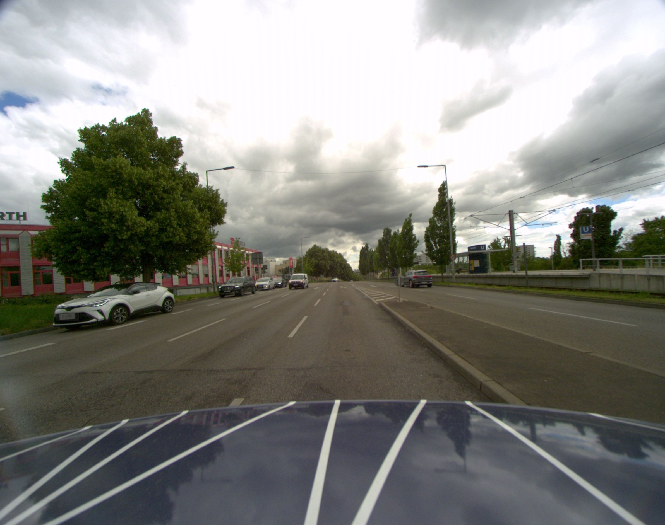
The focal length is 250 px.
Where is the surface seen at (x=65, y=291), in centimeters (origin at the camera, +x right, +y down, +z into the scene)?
(-2781, 305, 2708)

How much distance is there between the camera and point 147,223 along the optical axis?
1413 centimetres

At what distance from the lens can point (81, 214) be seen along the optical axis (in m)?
13.8

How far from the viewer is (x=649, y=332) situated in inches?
225

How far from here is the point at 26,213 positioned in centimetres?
2677

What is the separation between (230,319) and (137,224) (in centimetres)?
706

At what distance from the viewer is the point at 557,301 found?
11.0 m

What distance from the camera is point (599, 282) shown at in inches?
622

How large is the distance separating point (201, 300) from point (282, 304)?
842cm

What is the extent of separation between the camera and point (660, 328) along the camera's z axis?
6.06 m

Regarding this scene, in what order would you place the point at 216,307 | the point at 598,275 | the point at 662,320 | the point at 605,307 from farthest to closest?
the point at 598,275, the point at 216,307, the point at 605,307, the point at 662,320

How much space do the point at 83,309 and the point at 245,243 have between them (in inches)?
1935

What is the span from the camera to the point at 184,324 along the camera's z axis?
9.23 metres

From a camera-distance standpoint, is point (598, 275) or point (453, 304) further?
point (598, 275)

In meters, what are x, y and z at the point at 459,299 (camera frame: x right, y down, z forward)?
(6.73, 1.96, 13.15)

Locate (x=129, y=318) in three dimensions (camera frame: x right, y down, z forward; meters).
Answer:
(-7.66, 2.14, 9.74)

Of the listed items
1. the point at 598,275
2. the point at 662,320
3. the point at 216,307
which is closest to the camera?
the point at 662,320

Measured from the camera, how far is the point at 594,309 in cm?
890

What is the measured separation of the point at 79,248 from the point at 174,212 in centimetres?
598

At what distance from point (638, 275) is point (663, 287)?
52.8 inches

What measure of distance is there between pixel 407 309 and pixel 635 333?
19.0 feet

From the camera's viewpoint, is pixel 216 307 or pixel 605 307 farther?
pixel 216 307

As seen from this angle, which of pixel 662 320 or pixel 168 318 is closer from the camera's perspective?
pixel 662 320
